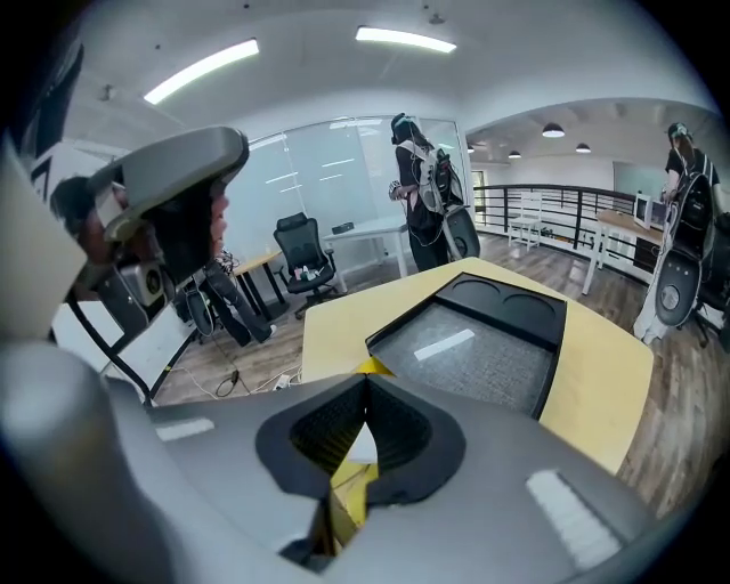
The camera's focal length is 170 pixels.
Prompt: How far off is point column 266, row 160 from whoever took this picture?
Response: 1.79 m

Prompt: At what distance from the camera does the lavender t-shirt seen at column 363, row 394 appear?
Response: Not visible

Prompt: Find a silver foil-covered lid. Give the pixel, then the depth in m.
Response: Not in view

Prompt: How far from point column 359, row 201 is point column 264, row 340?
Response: 2.22 m

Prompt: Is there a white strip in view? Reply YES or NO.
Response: YES

